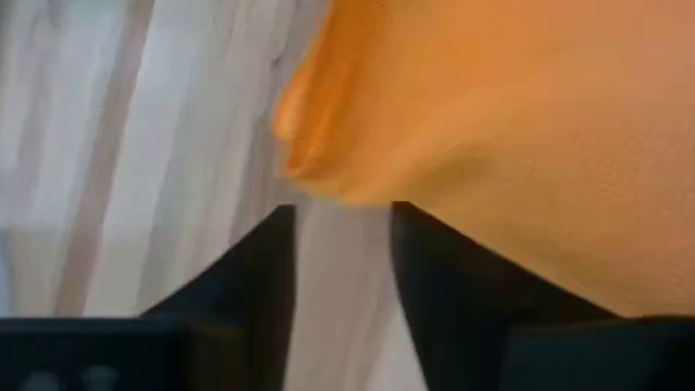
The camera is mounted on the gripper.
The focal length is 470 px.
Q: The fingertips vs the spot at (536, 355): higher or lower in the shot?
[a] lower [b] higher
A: b
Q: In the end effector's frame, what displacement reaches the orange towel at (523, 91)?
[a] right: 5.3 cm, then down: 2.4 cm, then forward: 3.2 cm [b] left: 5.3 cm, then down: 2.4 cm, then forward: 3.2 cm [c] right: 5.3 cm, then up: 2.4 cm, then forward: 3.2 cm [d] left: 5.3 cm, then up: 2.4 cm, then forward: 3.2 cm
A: c
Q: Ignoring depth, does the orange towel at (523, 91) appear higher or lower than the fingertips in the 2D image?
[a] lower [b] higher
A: b
